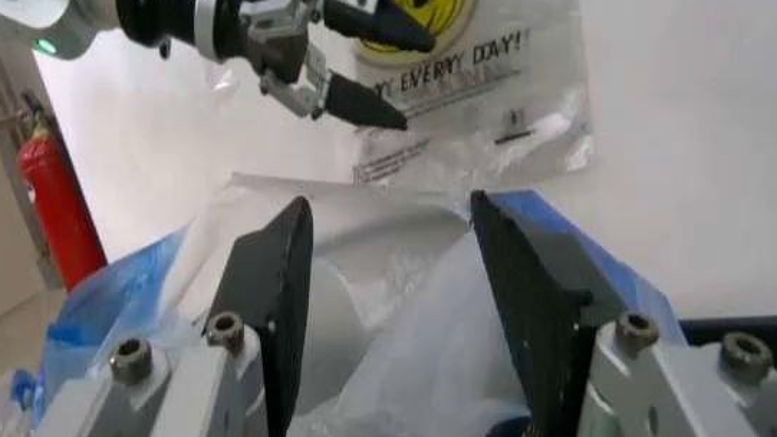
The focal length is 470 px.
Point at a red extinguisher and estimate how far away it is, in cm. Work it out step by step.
Position in the image: (66, 223)
Edge pixels: (32, 201), (76, 184)
Size in pixels = √((76 - 32)² + (201 - 184)²) = 47 px
Real size ≈ 10.3 cm
Distance = focal length · real size / size in pixels = 470 · 10.3 / 47 = 103.0 cm
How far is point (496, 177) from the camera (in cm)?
53.2
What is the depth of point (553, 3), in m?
0.465
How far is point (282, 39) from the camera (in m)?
0.289
